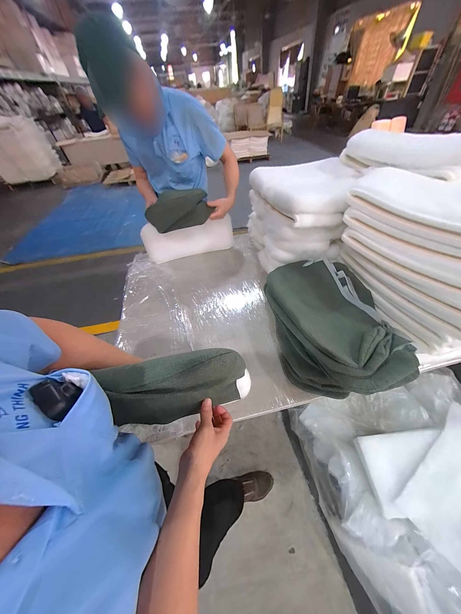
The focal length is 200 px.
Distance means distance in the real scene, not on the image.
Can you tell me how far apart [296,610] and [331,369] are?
3.641 feet

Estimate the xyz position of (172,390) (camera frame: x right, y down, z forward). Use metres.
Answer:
(-0.109, 0.155, 0.374)

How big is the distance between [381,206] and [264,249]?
0.522m

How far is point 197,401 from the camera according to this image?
0.454 meters

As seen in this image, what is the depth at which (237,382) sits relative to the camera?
0.444 metres

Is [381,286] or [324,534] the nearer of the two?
[381,286]

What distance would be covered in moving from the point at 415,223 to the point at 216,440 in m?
0.720

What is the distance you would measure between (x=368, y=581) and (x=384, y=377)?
921 millimetres

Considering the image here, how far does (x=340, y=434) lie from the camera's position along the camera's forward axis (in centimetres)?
102.8

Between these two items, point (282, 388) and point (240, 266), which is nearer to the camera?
point (282, 388)

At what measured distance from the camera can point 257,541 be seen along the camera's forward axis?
3.007 ft

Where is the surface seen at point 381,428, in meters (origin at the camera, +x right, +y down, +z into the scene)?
(0.728, 0.586, 0.966)

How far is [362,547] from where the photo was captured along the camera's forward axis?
2.590 ft

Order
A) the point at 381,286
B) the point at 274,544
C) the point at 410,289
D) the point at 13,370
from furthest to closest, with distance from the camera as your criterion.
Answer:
the point at 274,544
the point at 381,286
the point at 410,289
the point at 13,370

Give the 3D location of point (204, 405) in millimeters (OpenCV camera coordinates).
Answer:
(-58, 221, 447)

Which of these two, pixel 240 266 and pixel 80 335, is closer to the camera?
pixel 80 335

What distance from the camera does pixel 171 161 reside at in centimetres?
88.9

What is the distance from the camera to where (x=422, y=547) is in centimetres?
73.0

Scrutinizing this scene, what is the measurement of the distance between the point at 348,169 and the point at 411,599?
1.624m

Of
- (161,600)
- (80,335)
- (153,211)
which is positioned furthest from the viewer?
(153,211)

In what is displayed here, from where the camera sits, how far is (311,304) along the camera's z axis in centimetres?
69.6

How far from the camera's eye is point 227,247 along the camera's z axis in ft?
3.884

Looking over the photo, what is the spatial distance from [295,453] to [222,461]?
40.5cm
